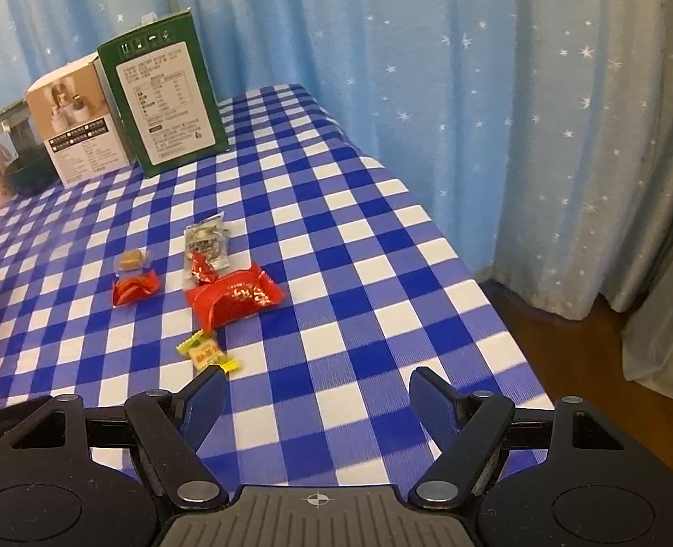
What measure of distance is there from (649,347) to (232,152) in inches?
46.35

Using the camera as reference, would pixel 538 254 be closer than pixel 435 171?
No

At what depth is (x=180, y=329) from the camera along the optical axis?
0.311 meters

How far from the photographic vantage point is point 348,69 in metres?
0.757

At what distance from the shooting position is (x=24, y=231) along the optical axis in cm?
47.6

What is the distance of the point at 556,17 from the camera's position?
0.610 metres

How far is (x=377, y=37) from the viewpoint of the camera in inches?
27.90

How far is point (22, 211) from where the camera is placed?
21.08 inches

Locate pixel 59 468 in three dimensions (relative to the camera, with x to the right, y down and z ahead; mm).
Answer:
(-48, 34, 52)

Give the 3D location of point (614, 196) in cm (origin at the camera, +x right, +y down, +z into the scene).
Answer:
(69.4, -19.0, 82.9)

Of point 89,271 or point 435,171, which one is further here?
point 435,171

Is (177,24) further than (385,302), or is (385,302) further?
(177,24)

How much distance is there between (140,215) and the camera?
438mm

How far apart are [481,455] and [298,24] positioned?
828 millimetres

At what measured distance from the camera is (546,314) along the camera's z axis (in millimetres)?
1177

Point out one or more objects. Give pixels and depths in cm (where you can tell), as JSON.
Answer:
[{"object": "yellow-green candy", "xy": [207, 352], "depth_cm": 27.7}, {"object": "large red packet", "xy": [233, 298], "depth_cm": 29.5}, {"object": "green box", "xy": [162, 98], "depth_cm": 45.3}, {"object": "clear silver packet", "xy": [207, 244]}, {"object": "floor", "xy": [564, 351], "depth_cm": 107.9}, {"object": "small red packet", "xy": [134, 287], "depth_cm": 33.2}]

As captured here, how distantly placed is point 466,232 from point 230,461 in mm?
977

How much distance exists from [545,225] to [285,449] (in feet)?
3.196
